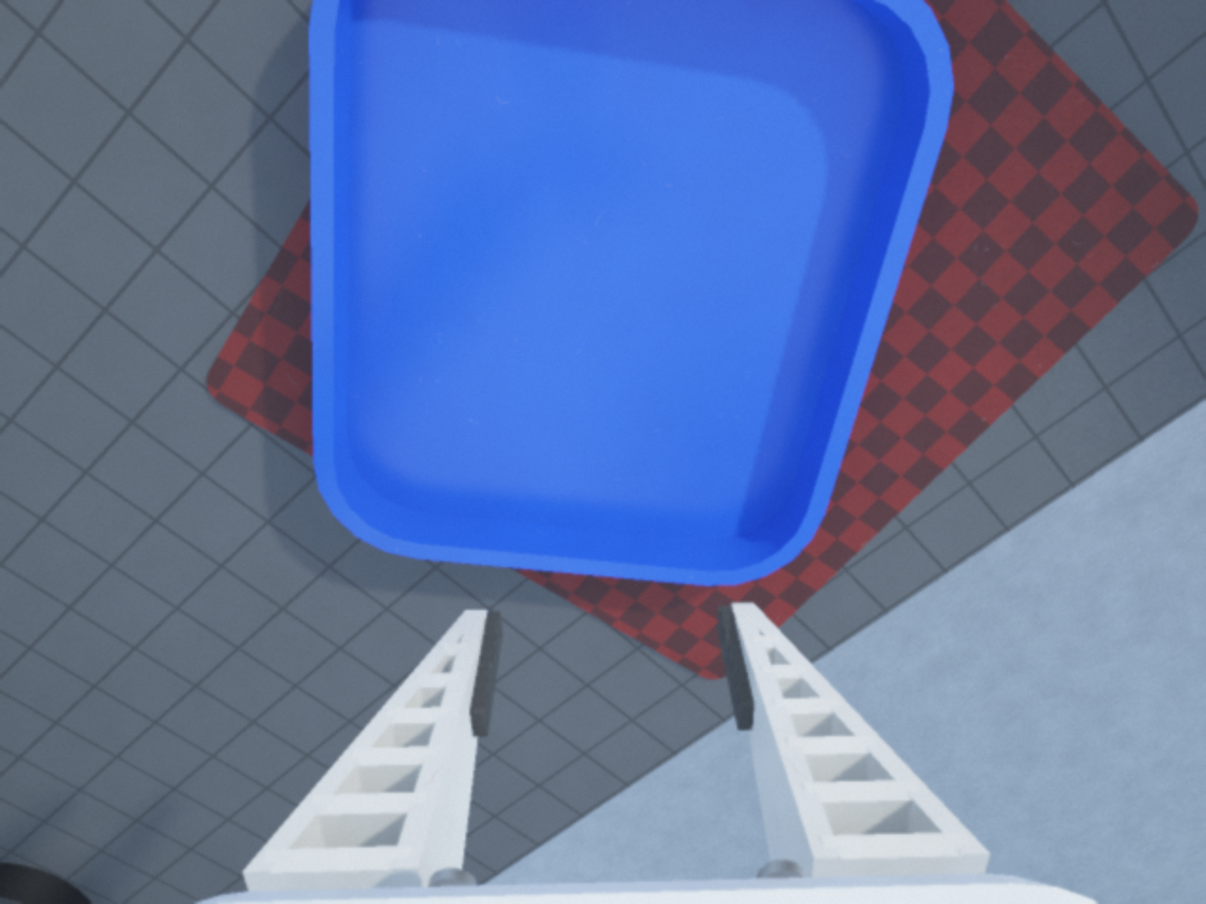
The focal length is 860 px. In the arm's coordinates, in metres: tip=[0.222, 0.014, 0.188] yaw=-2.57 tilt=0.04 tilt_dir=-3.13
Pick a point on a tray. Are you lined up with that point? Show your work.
Tray: at (607, 270)
Where the gripper would land: (582, 298)
Gap right in the image: about 0.009 m
Gap up in the image: about 0.011 m
Image right, in the arm's axes = (cos(yaw), sin(yaw)) = (cos(-2.57), sin(-2.57)) = (-0.841, -0.541)
Image up, in the arm's axes = (-sin(yaw), cos(yaw)) = (0.541, -0.841)
Move = gap right * image right + gap up * image up = 0.009 * (-0.841, -0.541) + 0.011 * (0.541, -0.841) = (-0.002, -0.014) m
Goal = tip + move = (0.222, 0.014) + (-0.002, -0.014) = (0.220, 0.000) m
Distance to move = sqrt((-0.002)^2 + (-0.014)^2) = 0.014 m
Lined up (within 0.02 m)? 0.014 < 0.02, so yes
